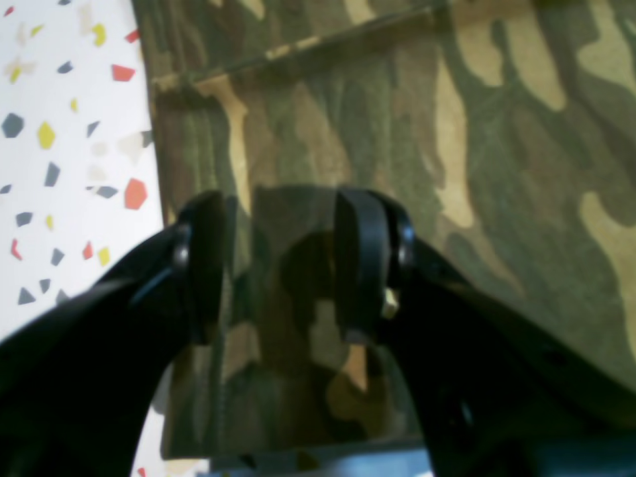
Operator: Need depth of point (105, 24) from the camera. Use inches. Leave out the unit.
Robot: 6.4
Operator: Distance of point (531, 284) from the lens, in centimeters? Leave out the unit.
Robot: 10.9
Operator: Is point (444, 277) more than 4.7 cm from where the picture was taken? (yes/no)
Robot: yes
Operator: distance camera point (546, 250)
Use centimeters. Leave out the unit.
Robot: 11.0
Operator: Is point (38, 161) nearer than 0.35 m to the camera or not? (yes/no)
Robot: yes
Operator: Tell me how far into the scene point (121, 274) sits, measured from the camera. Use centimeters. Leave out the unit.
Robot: 7.8
